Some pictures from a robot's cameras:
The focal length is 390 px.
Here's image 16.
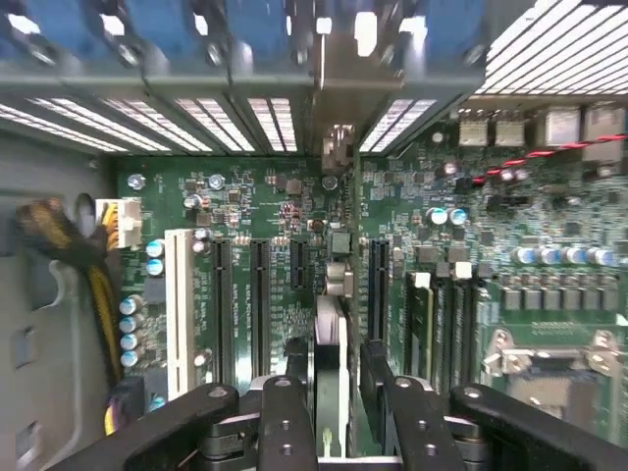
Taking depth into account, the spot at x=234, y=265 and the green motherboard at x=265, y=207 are 3.5 centimetres apart.
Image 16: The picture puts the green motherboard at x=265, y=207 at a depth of 20.1 centimetres.
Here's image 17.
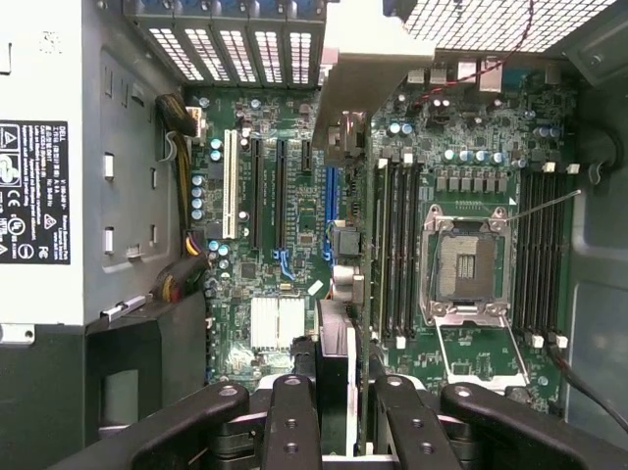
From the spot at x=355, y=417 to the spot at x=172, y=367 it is 14.5 centimetres.
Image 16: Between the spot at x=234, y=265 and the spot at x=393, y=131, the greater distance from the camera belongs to the spot at x=234, y=265.
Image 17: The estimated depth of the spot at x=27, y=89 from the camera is 17.0 centimetres.
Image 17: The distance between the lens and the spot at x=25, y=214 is 17.2 centimetres.
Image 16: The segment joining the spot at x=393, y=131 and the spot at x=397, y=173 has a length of 5.7 centimetres.
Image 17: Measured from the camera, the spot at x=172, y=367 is 22.6 centimetres away.
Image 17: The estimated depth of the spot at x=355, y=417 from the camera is 11.8 centimetres.
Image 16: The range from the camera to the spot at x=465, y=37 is 8.4 centimetres.
